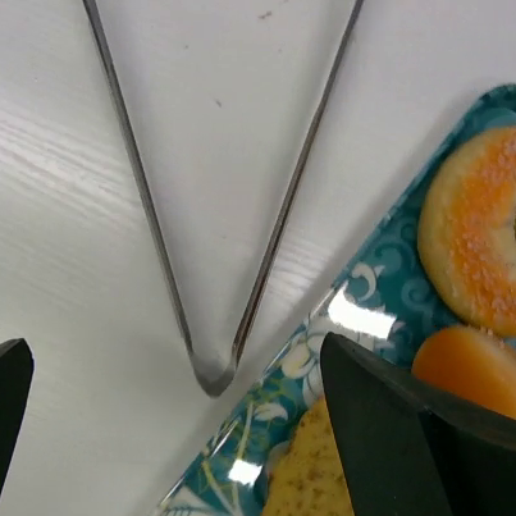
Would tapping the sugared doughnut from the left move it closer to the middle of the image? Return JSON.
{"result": "no"}
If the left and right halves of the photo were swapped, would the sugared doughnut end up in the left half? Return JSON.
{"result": "yes"}
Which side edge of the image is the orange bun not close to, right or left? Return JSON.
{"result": "left"}
